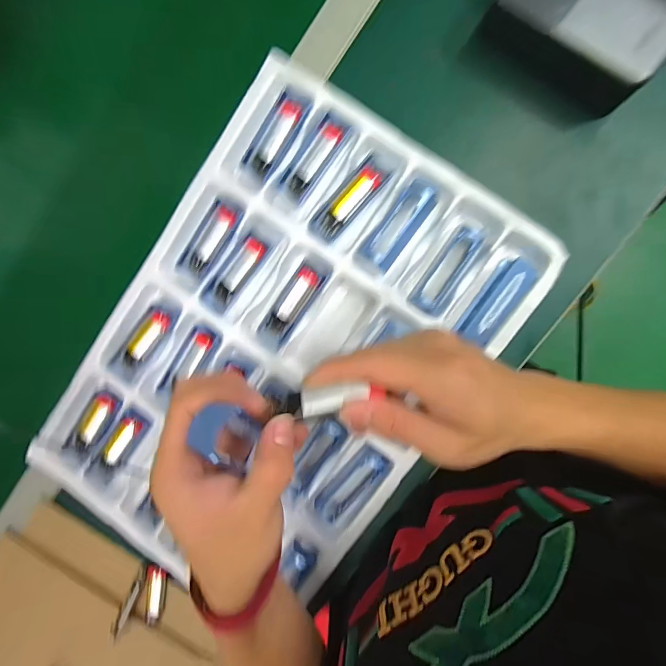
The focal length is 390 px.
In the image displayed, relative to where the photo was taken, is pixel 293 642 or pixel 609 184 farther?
pixel 609 184

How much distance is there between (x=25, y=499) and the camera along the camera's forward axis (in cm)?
42.6

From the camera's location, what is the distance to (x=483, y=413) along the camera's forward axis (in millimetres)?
201

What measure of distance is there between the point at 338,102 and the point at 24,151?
54.3 centimetres

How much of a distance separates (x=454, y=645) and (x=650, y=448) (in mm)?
168

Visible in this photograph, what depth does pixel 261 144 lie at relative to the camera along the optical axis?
348 millimetres

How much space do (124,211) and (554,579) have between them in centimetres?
86.4

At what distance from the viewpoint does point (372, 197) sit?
0.34m

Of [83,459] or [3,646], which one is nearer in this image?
[83,459]

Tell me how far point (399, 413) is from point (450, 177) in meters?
0.23

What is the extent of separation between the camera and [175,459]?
0.20m

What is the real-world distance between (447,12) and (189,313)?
353mm

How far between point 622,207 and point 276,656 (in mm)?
433

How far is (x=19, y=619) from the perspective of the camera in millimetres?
457

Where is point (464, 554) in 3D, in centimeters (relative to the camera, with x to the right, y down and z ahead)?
(8.6, 14.6, 25.4)

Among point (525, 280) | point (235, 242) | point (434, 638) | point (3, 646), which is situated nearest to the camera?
point (434, 638)

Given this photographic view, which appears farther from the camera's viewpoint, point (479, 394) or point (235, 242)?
point (235, 242)

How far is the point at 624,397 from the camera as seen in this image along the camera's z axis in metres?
0.25

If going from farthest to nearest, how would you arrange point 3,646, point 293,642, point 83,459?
1. point 3,646
2. point 83,459
3. point 293,642

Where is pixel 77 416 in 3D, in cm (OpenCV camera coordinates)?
(-25.6, 8.3, 38.7)

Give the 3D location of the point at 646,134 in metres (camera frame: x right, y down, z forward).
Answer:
(0.263, -0.166, 0.324)

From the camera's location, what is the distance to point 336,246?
0.35 metres

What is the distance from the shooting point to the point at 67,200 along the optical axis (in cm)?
67.8
